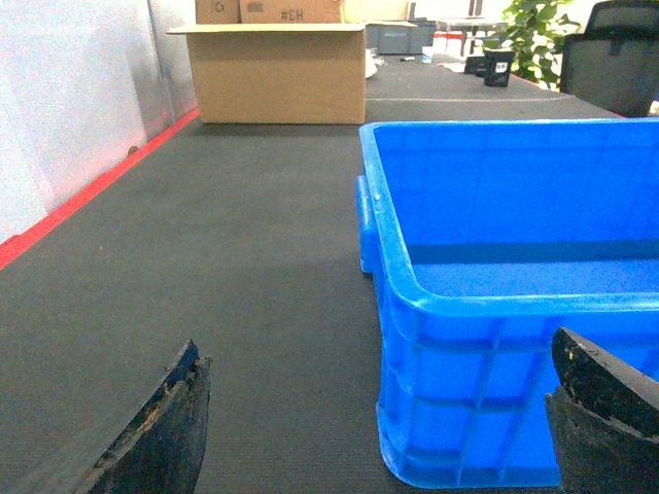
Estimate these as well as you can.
Less than 39 inches between the lens and the surface at (289, 341)? -> Yes.
Less than 20 inches between the lens and the box at (514, 304)? -> Yes.
Less than 20 inches between the lens and the white wall at (61, 102)? -> No.
Less than 30 inches between the lens and the surface at (285, 316)? -> Yes.
Less than 7 inches between the lens and the surface at (246, 333)? -> No.
Less than 23 inches between the lens and the surface at (428, 416)? -> Yes.
